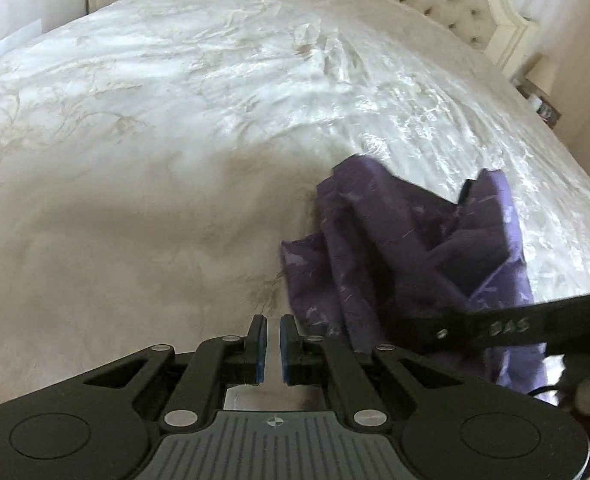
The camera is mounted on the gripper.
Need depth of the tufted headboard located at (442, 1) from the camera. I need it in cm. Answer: From the viewpoint of this photo, the tufted headboard located at (442, 1) is 121.6 centimeters away.
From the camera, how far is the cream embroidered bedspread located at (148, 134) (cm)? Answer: Relative to the camera, the cream embroidered bedspread located at (148, 134) sits at a depth of 28.6 centimeters.
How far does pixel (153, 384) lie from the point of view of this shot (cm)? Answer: The z-distance from the camera to pixel (153, 384) is 7.2 centimeters.
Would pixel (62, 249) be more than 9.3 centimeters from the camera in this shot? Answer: yep
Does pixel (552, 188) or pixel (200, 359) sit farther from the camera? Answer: In this photo, of pixel (552, 188) and pixel (200, 359), the more distant one is pixel (552, 188).
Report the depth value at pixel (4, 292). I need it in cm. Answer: From the lens, pixel (4, 292) is about 16.6 centimeters away.
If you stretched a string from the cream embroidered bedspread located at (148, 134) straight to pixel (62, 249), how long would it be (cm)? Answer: The cream embroidered bedspread located at (148, 134) and pixel (62, 249) are 14.5 centimeters apart.
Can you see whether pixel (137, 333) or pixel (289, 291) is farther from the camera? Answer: Comparing how far pixel (137, 333) and pixel (289, 291) are from the camera, the farther is pixel (289, 291).
